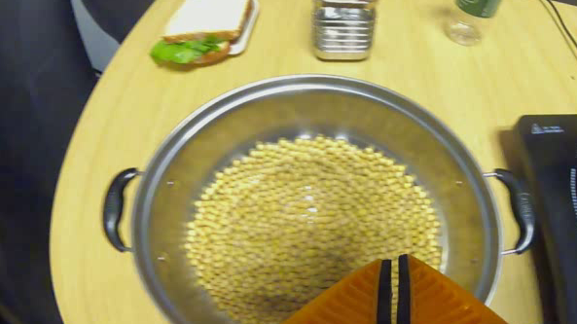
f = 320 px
The distance from the camera to point [358, 197] is 26.6 cm.
The distance between the lens and point [182, 244] is 26.2 cm.
The distance from point [227, 165] to point [182, 244] is 9.5 cm.
The range from the camera to point [227, 165] is 29.8 cm.
